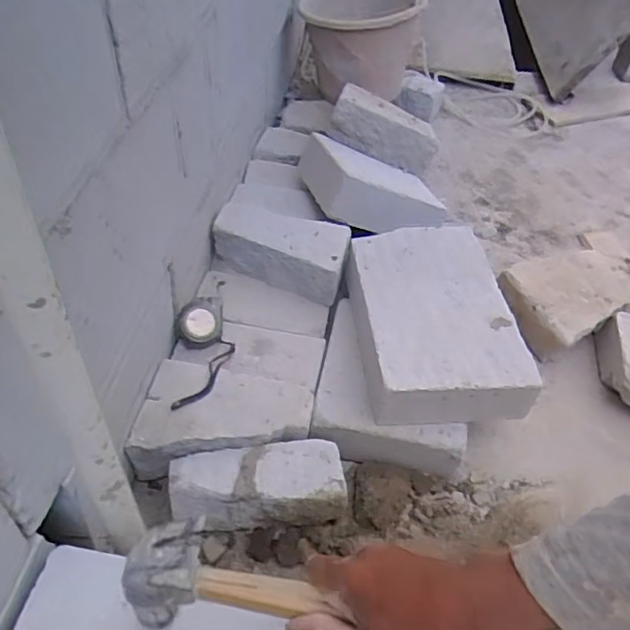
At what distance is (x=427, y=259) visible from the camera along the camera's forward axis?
33.30 inches

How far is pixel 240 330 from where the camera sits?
0.82 metres

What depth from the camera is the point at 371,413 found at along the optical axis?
72.6cm

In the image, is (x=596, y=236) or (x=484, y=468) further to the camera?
(x=596, y=236)

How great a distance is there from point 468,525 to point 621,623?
0.44m

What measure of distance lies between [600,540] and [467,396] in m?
0.38

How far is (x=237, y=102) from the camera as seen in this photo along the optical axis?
1.02 m

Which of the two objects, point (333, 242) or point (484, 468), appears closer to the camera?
point (484, 468)

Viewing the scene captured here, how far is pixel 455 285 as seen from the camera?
0.81 meters

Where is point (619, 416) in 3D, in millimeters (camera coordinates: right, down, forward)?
(461, 154, 862)

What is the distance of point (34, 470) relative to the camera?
17.23 inches

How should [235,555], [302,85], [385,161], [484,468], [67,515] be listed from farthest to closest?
[302,85] > [385,161] > [484,468] > [235,555] > [67,515]

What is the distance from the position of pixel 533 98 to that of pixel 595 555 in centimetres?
159.3

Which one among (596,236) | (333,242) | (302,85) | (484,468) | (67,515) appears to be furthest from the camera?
(302,85)

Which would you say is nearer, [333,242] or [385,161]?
[333,242]

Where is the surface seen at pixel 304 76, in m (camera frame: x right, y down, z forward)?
(-0.029, -0.686, 1.642)

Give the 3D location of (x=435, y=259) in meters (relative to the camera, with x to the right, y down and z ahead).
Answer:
(0.179, -0.083, 0.848)

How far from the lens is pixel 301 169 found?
1.03m

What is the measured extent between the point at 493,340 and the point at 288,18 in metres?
1.04

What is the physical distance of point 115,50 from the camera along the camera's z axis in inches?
18.33

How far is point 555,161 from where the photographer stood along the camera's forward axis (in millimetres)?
1418

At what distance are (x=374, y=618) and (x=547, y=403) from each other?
2.058 feet

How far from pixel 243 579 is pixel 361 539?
0.34m
